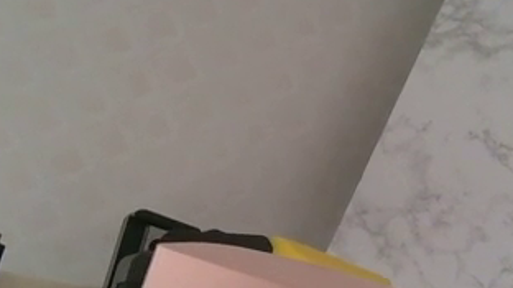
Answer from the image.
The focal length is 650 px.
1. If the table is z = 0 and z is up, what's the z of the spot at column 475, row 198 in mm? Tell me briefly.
Its height is 0 millimeters.
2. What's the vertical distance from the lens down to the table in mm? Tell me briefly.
It's 414 millimeters up.
